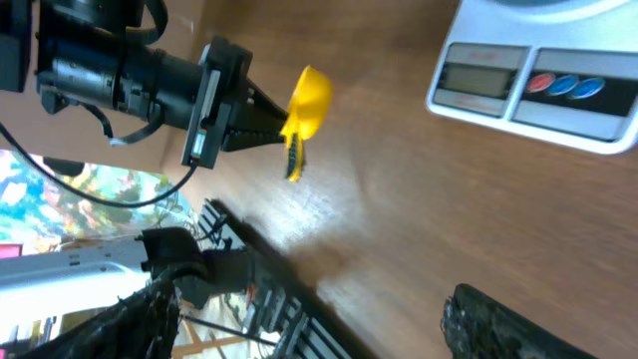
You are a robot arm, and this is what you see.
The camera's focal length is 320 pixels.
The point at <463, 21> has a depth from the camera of 28.6 cm.
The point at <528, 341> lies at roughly 6.1 cm from the camera.
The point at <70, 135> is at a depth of 75.8 cm.
